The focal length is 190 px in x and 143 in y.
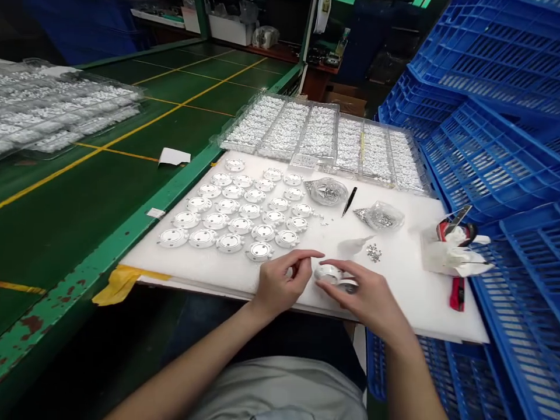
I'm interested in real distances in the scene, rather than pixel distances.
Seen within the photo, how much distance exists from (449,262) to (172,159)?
0.612m

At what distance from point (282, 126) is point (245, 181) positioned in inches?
14.88

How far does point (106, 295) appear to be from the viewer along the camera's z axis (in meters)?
0.293

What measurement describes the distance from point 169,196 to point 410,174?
66.7 centimetres

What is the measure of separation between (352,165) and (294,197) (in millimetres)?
275

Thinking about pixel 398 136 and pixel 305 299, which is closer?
pixel 305 299

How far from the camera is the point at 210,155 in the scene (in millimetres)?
481

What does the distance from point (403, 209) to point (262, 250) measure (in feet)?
1.184

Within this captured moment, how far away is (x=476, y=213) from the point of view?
463mm

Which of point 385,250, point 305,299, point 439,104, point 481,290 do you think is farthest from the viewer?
point 439,104

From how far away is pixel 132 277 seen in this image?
0.292 meters

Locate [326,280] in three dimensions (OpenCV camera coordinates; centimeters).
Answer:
(6.8, 13.6, 26.4)

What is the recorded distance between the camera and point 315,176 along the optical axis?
0.472m

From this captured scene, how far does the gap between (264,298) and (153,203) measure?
31.0 cm

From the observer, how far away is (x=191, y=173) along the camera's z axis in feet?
1.445

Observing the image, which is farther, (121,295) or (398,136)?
(398,136)

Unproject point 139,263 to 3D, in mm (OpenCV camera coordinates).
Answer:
(-212, 107, 295)

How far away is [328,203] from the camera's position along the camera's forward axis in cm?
38.9

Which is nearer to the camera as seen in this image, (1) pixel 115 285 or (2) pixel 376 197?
(1) pixel 115 285

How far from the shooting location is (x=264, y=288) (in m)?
0.238

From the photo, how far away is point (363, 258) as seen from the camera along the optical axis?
0.333 meters

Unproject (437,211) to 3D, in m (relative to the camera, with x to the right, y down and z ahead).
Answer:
(0.402, 0.004, 0.448)

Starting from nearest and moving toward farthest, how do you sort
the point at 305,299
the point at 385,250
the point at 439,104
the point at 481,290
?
the point at 305,299 → the point at 385,250 → the point at 481,290 → the point at 439,104
